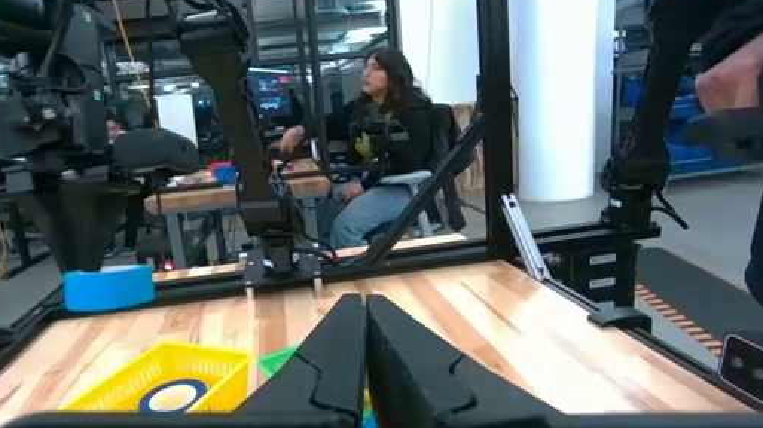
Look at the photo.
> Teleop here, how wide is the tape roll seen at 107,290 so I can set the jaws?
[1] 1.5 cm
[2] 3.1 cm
2
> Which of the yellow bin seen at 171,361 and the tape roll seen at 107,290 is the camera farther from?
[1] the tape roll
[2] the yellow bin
2
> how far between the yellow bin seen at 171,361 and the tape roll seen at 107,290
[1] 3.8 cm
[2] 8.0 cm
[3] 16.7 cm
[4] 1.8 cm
3
